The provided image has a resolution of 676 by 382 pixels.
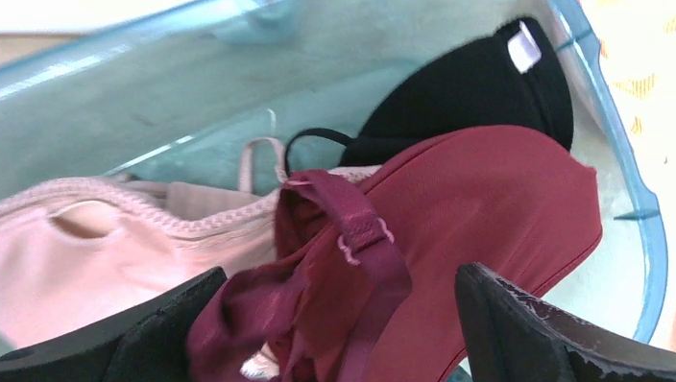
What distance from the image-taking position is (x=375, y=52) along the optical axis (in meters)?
0.272

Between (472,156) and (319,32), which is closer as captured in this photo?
(472,156)

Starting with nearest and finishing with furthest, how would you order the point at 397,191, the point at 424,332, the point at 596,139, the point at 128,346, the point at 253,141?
the point at 128,346, the point at 397,191, the point at 424,332, the point at 253,141, the point at 596,139

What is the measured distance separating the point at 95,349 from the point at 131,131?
203mm

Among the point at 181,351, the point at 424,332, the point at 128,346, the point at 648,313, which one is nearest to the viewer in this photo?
the point at 128,346

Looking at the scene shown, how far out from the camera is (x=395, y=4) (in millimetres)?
274

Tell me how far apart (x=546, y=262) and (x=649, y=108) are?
0.165 meters

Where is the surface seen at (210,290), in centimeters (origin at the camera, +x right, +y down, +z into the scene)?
(-4.0, 3.1, 13.3)

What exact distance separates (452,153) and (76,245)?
0.595 feet

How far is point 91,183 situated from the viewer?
193 millimetres

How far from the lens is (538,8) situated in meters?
0.200

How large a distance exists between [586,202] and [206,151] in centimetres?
21.0

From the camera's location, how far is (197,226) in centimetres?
18.4

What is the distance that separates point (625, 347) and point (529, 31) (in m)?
0.158

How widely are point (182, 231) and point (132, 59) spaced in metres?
0.129

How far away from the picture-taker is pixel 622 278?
0.291m

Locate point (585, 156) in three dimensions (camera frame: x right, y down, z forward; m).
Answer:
(0.181, -0.025, 0.289)

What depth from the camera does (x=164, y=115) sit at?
0.256 metres

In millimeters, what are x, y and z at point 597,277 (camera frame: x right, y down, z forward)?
(193, 64, 289)

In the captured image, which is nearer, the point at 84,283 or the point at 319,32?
the point at 84,283

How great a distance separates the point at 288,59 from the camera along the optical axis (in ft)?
0.870

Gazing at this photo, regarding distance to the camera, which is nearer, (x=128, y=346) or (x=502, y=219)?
(x=128, y=346)

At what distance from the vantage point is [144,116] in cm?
25.5
